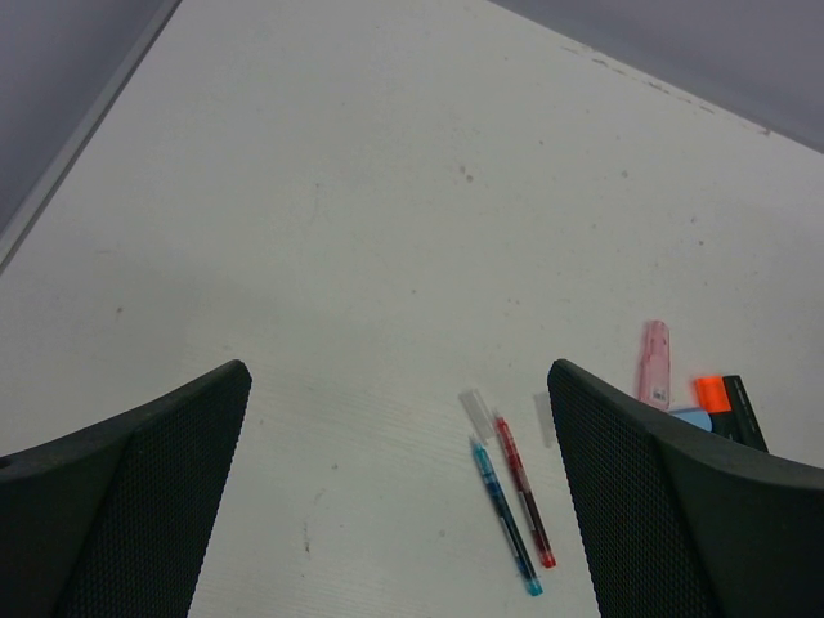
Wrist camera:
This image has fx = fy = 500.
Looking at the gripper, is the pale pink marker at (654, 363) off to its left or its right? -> right
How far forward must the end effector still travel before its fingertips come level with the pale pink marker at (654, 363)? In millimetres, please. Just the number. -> 185
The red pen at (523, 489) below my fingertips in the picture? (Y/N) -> Y
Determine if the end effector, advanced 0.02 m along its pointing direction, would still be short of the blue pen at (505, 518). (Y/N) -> Y
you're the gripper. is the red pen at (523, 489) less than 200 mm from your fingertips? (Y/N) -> N
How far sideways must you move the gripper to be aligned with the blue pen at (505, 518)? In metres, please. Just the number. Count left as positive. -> -0.073
